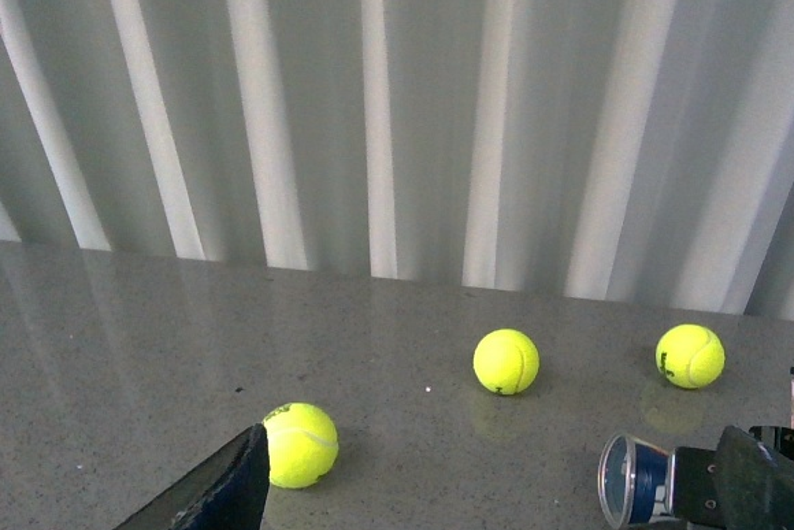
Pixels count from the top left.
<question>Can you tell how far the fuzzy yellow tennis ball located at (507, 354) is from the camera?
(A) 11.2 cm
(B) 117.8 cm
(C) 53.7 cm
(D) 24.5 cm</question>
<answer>C</answer>
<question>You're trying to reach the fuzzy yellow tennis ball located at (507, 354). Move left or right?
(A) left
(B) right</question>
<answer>B</answer>
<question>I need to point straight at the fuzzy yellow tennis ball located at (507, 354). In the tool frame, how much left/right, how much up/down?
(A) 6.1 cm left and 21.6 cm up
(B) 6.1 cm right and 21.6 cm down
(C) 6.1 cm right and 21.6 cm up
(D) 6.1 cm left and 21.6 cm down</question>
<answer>B</answer>
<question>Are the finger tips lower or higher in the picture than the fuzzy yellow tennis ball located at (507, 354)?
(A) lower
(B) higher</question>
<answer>A</answer>
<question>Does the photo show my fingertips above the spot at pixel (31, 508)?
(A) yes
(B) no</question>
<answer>A</answer>
